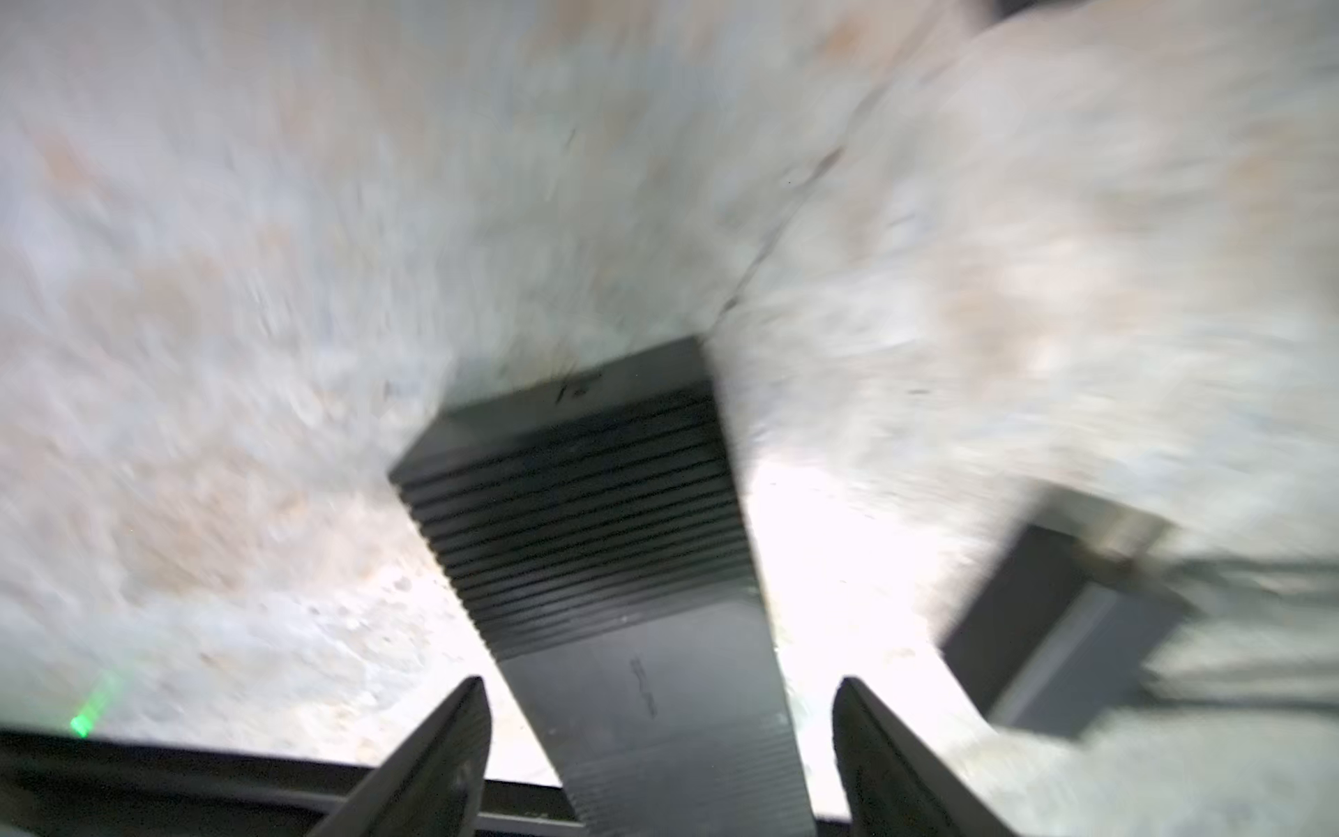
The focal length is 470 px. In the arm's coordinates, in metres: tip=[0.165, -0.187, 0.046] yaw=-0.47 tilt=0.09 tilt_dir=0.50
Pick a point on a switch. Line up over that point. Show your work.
Switch: pixel (602, 522)
Where the gripper would land: (651, 635)
Error right in the image ~ -0.010 m
Error up in the image ~ 0.029 m
Image right, in the arm's axes = (cos(yaw), sin(yaw)) = (cos(-0.47), sin(-0.47)) = (0.892, -0.453)
Image up, in the arm's axes = (-sin(yaw), cos(yaw)) = (0.453, 0.892)
Move = error right * image right + error up * image up = -0.010 * (0.892, -0.453) + 0.029 * (0.453, 0.892) = (0.004, 0.030) m
Target = tip + move = (0.165, -0.187) + (0.004, 0.030) = (0.169, -0.157) m
Length of the move = sqrt(0.004**2 + 0.030**2) = 0.030 m
Lined up to begin with (within 0.02 m)? 0.030 >= 0.02, so no
